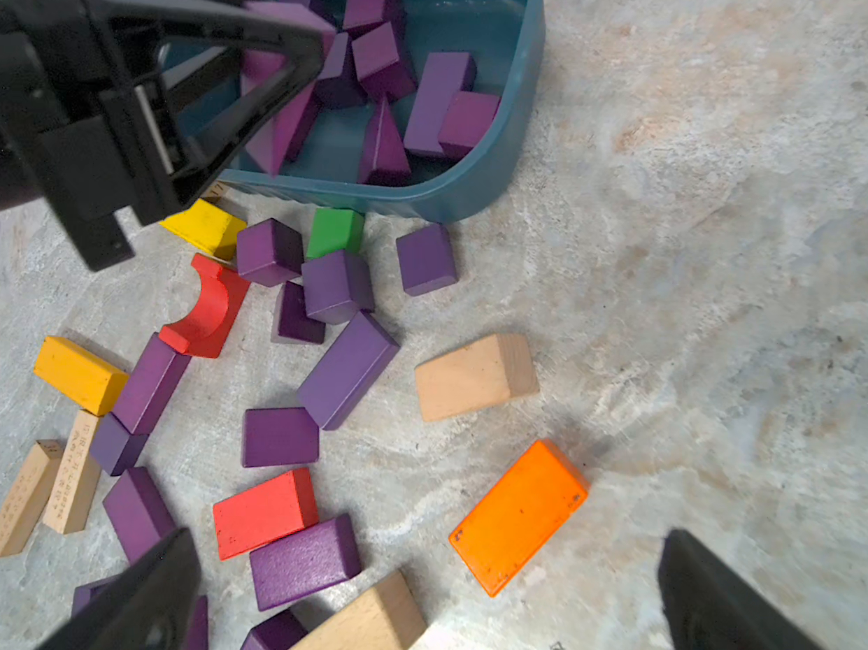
[request] How far does the orange block at (517, 518) extend at its longest?
[reply] 6.5 cm
[request] closer one? the red arch at (207, 307) / the orange block at (517, 518)
[reply] The orange block
[request] hey which is further back, the red block at (264, 515) or the yellow block at (204, 228)
[reply] The yellow block
[request] From the image, estimate how long the red block at (264, 515) really is.
[reply] 6.4 cm
[request] Give the 3D distance separating the green cube at (336, 231) and the red arch at (207, 307).
[reply] 11.1 cm
[request] Tell me how far it is between the red block at (264, 515) and the orange block at (517, 518).
[reply] 15.2 cm
